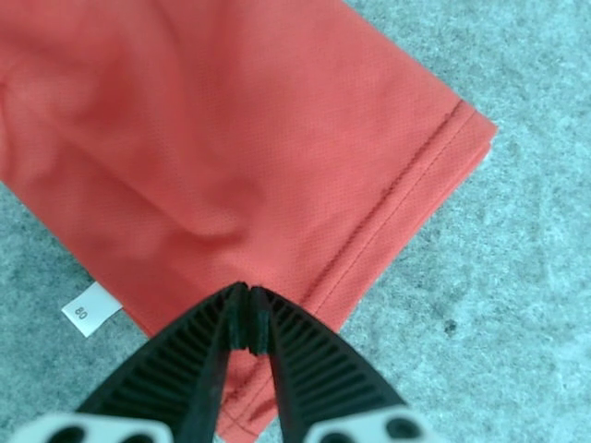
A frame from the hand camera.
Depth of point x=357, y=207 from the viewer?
That's 16.6 centimeters.
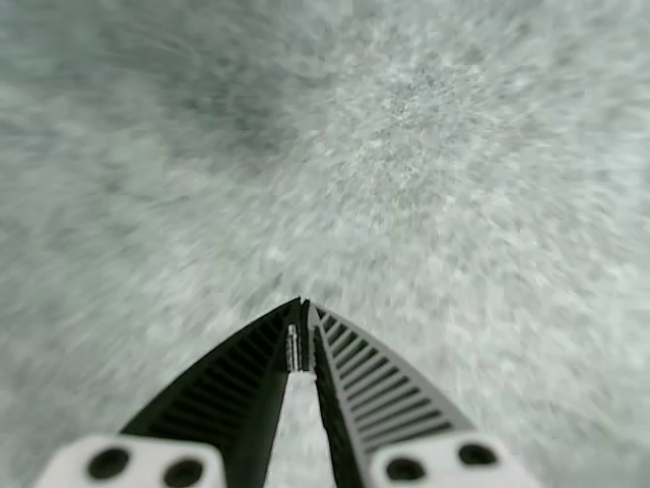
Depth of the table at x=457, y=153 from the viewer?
That's 13.8 centimeters.
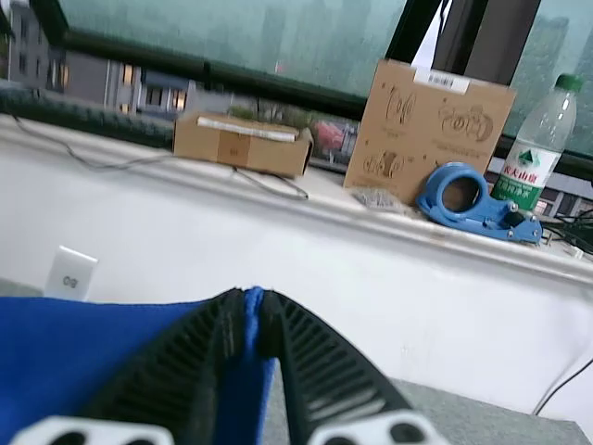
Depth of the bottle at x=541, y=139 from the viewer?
That's 61.2 centimeters.
